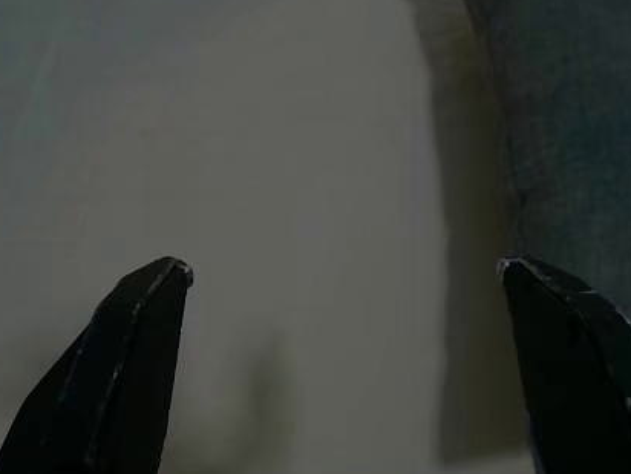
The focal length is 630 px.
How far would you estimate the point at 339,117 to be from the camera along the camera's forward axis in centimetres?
35.9

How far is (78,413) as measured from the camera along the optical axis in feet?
0.235

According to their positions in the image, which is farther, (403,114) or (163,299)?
(403,114)

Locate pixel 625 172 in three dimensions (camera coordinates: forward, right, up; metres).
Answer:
(0.233, 0.116, 0.024)

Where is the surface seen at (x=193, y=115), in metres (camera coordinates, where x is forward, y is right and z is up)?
(0.361, -0.071, 0.071)

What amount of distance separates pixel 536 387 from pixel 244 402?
0.198m

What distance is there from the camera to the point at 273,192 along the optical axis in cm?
33.3

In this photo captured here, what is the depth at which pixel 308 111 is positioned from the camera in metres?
0.361

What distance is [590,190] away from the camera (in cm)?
23.4

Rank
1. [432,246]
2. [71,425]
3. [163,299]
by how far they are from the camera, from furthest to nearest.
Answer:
[432,246] > [163,299] > [71,425]

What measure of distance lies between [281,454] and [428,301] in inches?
3.83

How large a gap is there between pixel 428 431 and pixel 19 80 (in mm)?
315

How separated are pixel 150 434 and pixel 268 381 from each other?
0.197 meters

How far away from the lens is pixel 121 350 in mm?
80

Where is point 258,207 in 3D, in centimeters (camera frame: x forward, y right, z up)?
(32.8, -3.0, 1.6)

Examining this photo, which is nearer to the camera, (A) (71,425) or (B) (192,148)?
(A) (71,425)

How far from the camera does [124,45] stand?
39.4cm

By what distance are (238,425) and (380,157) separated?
0.524ft

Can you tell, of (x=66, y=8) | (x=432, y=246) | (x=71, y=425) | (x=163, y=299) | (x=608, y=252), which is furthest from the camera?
(x=66, y=8)

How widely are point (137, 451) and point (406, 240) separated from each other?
0.806 ft

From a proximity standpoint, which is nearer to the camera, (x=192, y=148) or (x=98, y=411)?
(x=98, y=411)

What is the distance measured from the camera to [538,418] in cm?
9.7

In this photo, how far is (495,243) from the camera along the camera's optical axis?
312 millimetres
